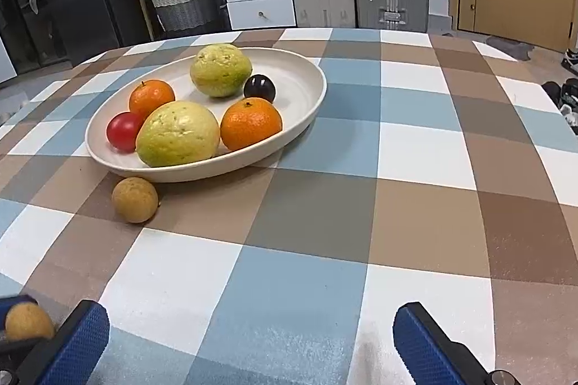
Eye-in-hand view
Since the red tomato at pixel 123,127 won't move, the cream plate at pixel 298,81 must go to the left in the image to meet it.
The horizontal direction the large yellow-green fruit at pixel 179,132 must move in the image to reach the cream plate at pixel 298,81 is right.
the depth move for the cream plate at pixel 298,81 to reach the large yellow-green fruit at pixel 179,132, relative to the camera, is closer
